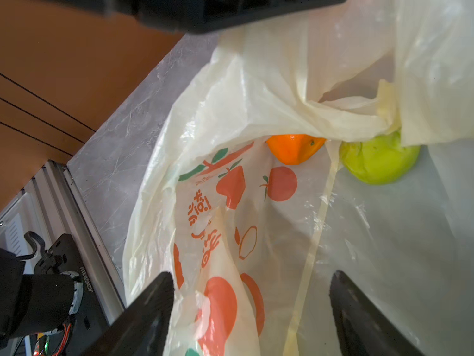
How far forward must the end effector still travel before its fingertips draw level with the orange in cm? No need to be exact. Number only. 15
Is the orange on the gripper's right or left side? right
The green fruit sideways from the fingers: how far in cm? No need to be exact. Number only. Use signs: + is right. +12
